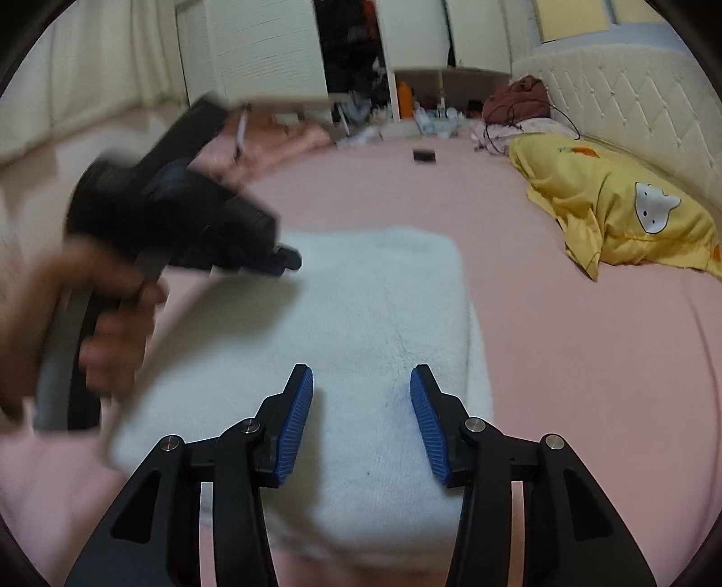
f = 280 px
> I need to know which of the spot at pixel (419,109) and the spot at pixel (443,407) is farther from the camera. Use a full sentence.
Measured from the camera, the farther of the spot at pixel (419,109) and the spot at pixel (443,407) is the spot at pixel (419,109).
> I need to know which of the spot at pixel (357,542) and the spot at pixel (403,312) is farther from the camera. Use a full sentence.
Measured from the camera, the farther of the spot at pixel (357,542) and the spot at pixel (403,312) is the spot at pixel (403,312).
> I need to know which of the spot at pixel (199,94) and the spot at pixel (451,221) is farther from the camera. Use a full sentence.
Measured from the camera, the farther of the spot at pixel (199,94) and the spot at pixel (451,221) is the spot at pixel (199,94).
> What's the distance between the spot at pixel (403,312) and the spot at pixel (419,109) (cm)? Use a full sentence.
Between the spot at pixel (403,312) and the spot at pixel (419,109), the distance is 146.6 centimetres.
